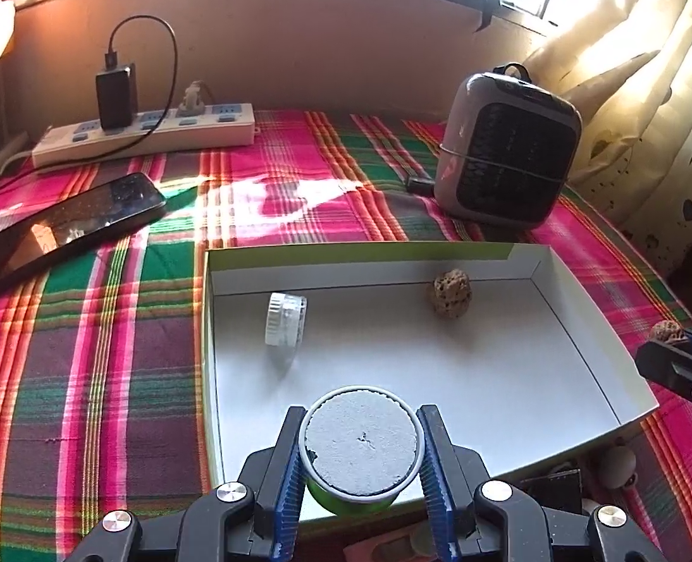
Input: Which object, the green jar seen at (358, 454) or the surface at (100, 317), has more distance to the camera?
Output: The surface at (100, 317).
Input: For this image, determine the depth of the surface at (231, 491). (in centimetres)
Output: 7.4 centimetres.
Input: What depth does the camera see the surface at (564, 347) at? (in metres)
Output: 0.237 metres.
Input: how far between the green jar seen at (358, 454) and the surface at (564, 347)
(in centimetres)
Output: 20.7 centimetres.
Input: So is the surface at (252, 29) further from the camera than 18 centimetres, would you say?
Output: Yes.
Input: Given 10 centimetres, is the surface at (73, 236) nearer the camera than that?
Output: No.
